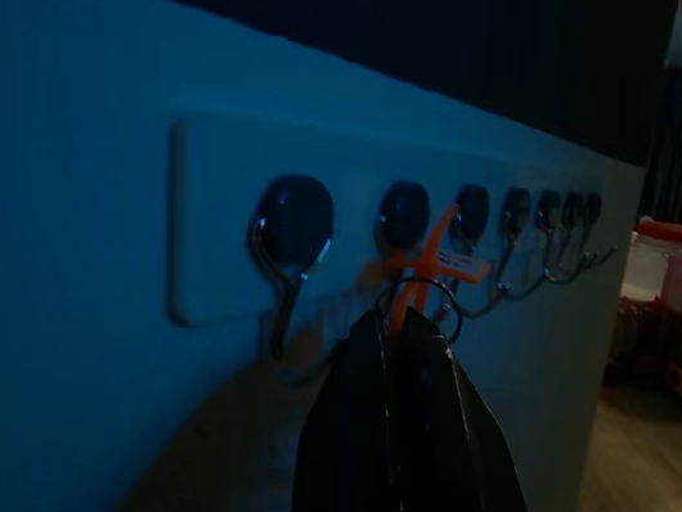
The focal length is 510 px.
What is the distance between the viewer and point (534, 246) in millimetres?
211

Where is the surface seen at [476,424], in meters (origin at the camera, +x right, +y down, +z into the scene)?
(0.021, 0.025, 0.077)

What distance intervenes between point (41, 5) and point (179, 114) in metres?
0.022

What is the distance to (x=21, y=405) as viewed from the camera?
73mm

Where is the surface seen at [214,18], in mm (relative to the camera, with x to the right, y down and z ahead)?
(-20, -38, 83)

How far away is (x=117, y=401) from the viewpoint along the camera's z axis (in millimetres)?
83

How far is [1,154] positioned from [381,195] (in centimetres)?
7.7

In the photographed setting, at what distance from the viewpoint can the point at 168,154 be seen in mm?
81

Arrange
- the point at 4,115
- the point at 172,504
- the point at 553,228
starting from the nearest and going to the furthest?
1. the point at 4,115
2. the point at 172,504
3. the point at 553,228

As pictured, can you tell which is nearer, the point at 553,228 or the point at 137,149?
the point at 137,149

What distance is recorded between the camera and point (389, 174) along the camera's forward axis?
12.3cm

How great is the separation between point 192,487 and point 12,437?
0.036 metres

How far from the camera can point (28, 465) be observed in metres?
0.075

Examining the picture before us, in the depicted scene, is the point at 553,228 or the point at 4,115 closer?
the point at 4,115

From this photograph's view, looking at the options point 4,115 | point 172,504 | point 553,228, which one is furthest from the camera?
point 553,228

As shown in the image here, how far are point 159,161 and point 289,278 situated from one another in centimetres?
3.6

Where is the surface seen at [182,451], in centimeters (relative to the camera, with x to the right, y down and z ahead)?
(-2.9, 3.6, 9.4)

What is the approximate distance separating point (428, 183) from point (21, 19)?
0.316 feet

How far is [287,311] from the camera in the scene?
0.358 ft

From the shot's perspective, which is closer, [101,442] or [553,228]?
[101,442]

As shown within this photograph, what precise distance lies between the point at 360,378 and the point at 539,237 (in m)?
0.156

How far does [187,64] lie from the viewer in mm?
81

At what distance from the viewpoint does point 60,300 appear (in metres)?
0.074
